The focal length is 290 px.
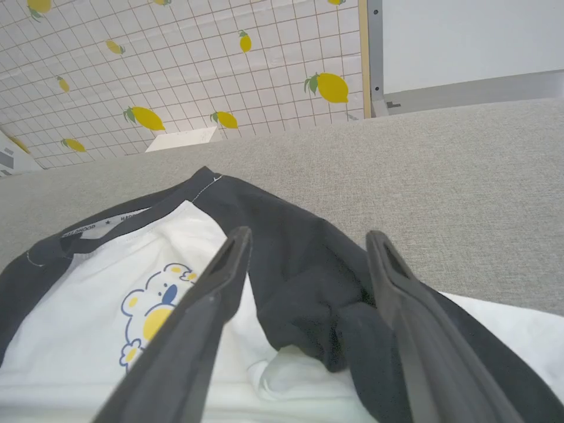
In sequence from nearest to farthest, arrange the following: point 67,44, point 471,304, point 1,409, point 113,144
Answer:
point 471,304 < point 1,409 < point 67,44 < point 113,144

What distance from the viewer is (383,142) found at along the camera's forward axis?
0.307 m

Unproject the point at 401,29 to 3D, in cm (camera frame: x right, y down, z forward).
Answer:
(35.5, -54.0, 82.8)

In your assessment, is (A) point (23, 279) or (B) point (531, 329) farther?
(A) point (23, 279)

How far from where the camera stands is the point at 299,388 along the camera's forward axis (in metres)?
0.156

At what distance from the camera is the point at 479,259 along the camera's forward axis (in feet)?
0.602

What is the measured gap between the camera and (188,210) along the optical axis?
0.262 m

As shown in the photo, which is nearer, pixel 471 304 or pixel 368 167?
pixel 471 304

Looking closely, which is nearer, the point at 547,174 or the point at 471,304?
the point at 471,304

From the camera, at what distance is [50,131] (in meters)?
1.034

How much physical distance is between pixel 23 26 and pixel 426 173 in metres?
1.087

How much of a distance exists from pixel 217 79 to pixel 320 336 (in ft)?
2.724

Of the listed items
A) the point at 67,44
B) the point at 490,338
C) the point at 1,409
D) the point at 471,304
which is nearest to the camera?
the point at 490,338

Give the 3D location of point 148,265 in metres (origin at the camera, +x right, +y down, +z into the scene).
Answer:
(-0.105, 0.043, 0.235)

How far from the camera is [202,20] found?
0.722 meters

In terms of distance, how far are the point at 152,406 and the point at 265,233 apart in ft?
0.546

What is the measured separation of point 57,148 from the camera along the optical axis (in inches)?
42.99

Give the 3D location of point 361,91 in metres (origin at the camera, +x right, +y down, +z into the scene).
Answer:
(0.222, -0.334, 0.795)

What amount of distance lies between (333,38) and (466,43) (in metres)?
0.450

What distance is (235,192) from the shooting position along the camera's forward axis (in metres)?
0.260

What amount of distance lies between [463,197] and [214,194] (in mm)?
211

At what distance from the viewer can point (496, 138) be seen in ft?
0.893

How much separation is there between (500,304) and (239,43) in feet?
2.624
